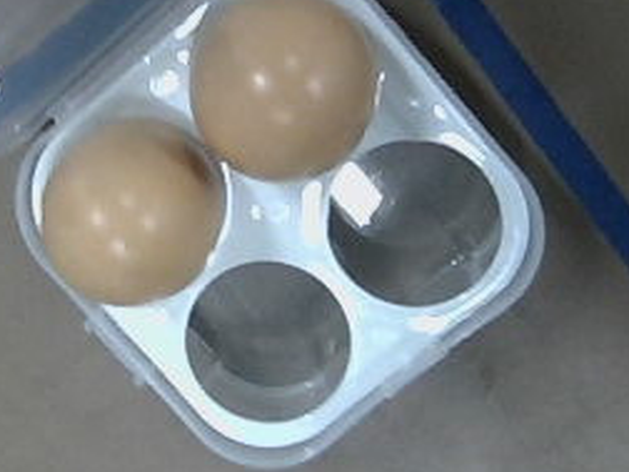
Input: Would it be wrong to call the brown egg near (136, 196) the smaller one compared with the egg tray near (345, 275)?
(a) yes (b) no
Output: (b) no
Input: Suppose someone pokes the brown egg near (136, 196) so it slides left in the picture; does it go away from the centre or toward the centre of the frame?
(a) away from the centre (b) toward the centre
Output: (a) away from the centre
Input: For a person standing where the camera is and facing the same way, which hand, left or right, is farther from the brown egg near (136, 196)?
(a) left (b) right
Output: (b) right
